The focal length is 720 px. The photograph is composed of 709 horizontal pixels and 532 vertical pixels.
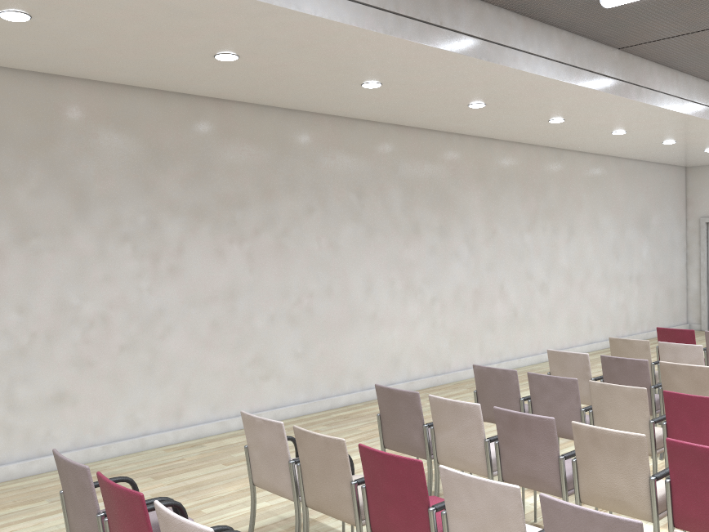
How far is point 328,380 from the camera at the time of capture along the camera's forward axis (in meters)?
8.68

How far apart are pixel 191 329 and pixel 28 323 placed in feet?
5.36

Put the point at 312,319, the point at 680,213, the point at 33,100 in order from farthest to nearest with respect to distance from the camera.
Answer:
the point at 680,213 > the point at 312,319 > the point at 33,100

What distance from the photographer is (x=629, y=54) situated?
799cm

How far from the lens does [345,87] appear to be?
7.08m

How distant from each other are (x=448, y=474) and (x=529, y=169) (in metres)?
8.86

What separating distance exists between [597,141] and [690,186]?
18.0 ft

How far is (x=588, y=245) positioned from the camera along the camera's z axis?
12929 mm

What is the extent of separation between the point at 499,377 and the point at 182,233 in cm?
341

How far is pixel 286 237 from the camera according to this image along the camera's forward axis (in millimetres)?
8207

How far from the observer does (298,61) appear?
6.06 metres

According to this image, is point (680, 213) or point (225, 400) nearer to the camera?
point (225, 400)

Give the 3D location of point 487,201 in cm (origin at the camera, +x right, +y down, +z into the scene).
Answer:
(198, -96, 1084)

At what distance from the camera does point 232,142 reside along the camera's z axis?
25.2 ft

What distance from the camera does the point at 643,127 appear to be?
1009 centimetres

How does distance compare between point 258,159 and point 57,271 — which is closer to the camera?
point 57,271

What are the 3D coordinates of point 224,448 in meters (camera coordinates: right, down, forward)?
(-1.27, 1.77, 7.02)

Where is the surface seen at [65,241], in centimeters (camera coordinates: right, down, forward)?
(-260, -22, 645)

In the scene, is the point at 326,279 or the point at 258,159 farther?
the point at 326,279

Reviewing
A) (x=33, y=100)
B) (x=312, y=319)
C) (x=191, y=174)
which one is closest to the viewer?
(x=33, y=100)

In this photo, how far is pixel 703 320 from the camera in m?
15.6

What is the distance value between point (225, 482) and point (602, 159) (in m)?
9.86

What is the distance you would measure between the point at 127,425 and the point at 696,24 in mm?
6639
